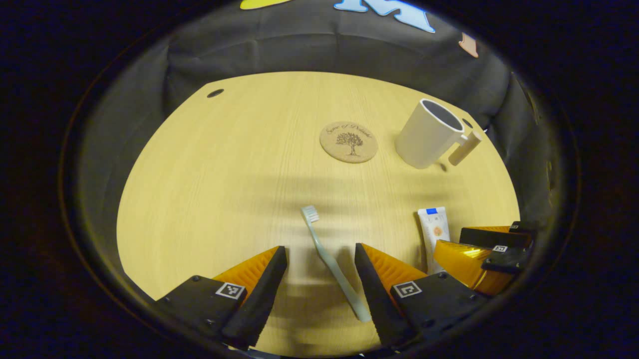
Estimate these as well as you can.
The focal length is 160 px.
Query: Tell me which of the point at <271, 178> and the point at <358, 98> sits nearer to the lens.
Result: The closer one is the point at <271, 178>.
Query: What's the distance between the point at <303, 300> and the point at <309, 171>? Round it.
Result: 18cm or so.
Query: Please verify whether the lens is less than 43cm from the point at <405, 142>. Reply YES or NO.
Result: YES
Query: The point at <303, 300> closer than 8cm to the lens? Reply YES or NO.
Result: NO
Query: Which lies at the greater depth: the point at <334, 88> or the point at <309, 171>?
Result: That's the point at <334, 88>.
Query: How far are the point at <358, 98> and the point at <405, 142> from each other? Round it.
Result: My estimate is 18cm.
